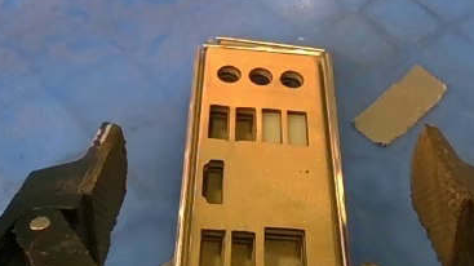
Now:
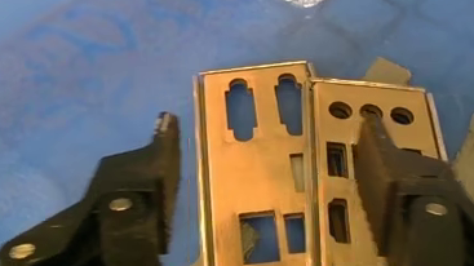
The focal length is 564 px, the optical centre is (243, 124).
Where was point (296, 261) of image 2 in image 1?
moved
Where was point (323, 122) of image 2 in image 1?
moved
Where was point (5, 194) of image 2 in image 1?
[23, 119]
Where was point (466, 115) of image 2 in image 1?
out of view
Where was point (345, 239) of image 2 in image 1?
moved
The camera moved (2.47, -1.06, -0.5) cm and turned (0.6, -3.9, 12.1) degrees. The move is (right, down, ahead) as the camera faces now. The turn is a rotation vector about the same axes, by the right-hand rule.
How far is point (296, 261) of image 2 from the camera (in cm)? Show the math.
Same point in image 1: it moved, so can't triangulate
Depth ≈ 16.5 cm
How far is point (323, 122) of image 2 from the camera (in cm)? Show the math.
Same point in image 1: it moved, so can't triangulate
Depth ≈ 19.1 cm
